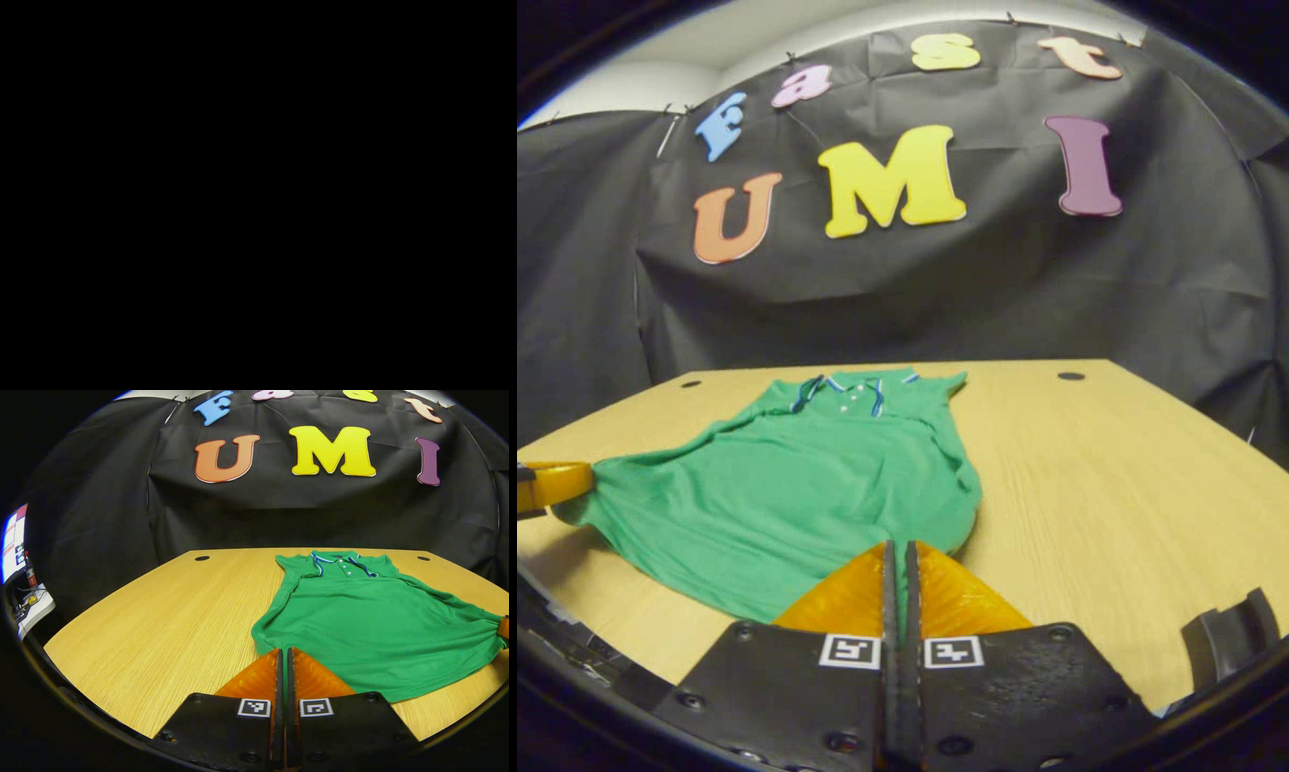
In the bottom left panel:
camera depth of the pale wood-grain counter near [168, 629]:
9.8 inches
more distant: pixel [360, 675] or pixel [236, 553]:
Pixel [236, 553]
camera range to pixel [315, 699]:
2.4 inches
farther one between pixel [398, 497] and pixel [388, 617]:
Pixel [398, 497]
